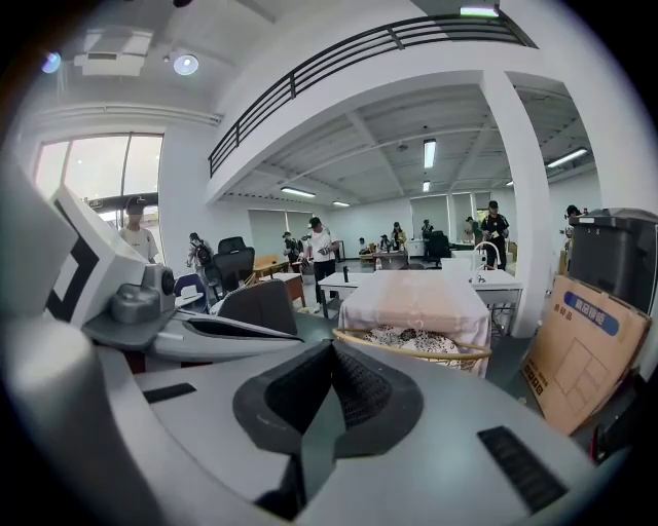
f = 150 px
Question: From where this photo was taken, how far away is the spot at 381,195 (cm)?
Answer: 532 centimetres

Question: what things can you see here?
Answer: people, office chairs, a cloth-covered table, a basket, a cardboard box, a black bin, a railing

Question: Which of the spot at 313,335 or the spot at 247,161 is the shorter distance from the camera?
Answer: The spot at 313,335

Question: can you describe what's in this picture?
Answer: a fisheye view over a grey gripper shows a big white room with a mezzanine, where several people stand around among tables and chairs.

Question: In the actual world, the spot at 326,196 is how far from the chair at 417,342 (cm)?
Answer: 494 centimetres

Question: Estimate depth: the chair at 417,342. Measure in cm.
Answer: 59 centimetres

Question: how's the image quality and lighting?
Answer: it's brightly lit but a bit soft, with strong fisheye distortion and dark corners.

